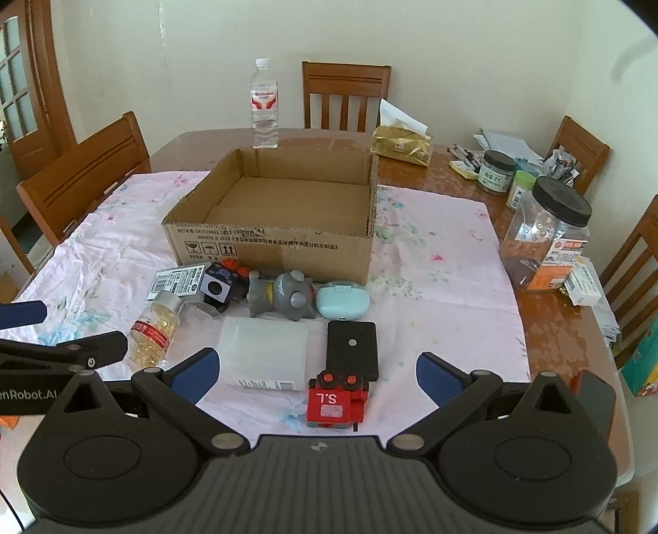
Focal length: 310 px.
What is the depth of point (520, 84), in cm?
96.5
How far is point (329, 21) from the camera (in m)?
0.958
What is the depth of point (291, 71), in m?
1.157
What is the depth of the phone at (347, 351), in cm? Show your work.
True size ≈ 5.1 cm
Opposite edges: (326, 351), (377, 351)
Apparent size = 377 - 326 = 51 px
Depth = focal length * true size / apparent size = 310 * 5.1 / 51 = 31.0 cm
